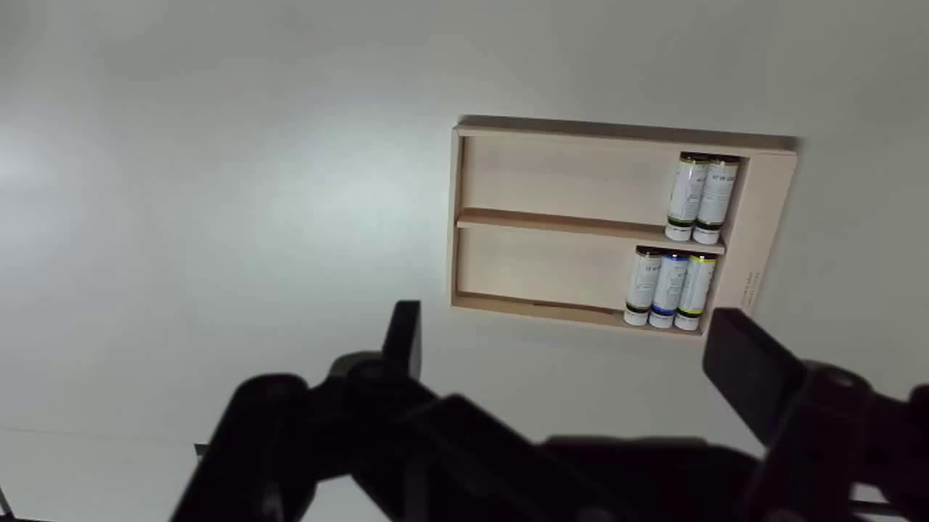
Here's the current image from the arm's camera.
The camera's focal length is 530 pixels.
Input: is the trio thinner than 3.5 centimetres across
Write 1 for yes and 0 for no.
Output: 0
Input: depth from camera for the trio
Tell me briefly.
Output: The camera is separated from the trio by 50.2 centimetres.
